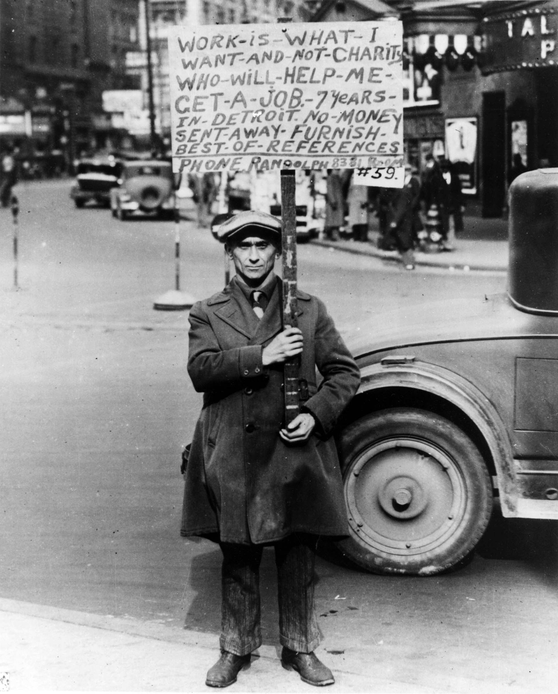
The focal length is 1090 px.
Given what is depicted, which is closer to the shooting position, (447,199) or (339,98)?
(339,98)

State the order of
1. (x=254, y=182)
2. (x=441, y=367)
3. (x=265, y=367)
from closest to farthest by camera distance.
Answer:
(x=265, y=367)
(x=441, y=367)
(x=254, y=182)

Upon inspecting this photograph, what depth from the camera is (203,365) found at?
4.14m

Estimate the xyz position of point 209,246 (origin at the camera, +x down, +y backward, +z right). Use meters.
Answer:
(-2.34, -25.36, -1.61)

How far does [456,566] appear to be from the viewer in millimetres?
5312

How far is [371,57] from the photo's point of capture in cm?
440

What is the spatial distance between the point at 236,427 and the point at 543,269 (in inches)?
74.3

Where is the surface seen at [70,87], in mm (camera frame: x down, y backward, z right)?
(-14777, -62188, -11909)

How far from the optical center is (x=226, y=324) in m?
4.24

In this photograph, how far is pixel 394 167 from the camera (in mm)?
4996

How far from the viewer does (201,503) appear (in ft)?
14.0

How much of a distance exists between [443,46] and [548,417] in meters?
19.9

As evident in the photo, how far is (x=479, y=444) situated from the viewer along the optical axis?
5.25 meters

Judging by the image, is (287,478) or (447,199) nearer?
(287,478)

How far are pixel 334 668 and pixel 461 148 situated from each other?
22572 mm

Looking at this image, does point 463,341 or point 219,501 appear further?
point 463,341

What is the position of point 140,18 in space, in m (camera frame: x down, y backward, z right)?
(-14.94, -49.59, -6.32)

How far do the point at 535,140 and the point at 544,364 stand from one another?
2124cm

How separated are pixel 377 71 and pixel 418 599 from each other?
2.41 m

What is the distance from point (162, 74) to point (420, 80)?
2705 cm

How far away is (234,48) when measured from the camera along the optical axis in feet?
14.4

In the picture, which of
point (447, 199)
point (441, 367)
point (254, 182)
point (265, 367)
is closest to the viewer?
point (265, 367)

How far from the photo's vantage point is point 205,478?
13.9 feet
